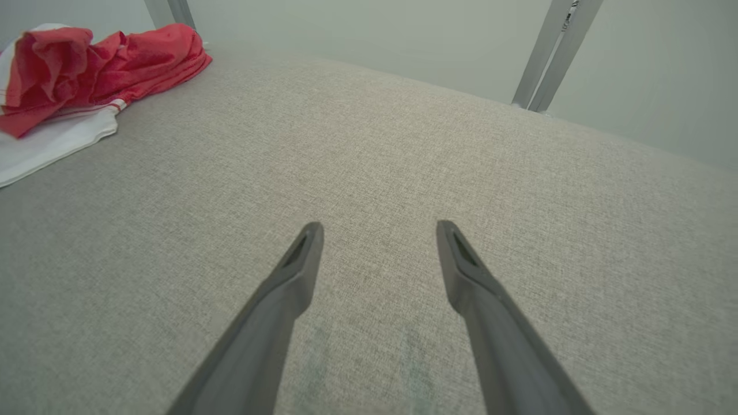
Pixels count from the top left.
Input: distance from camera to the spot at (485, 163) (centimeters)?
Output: 25.0 cm
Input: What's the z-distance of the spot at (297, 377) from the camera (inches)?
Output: 5.7 in
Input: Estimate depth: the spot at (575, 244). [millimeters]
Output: 195 mm
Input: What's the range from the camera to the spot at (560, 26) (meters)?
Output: 0.498 m
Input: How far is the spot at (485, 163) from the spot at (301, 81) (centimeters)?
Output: 24.1 cm
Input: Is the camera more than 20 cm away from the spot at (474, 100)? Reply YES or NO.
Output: YES
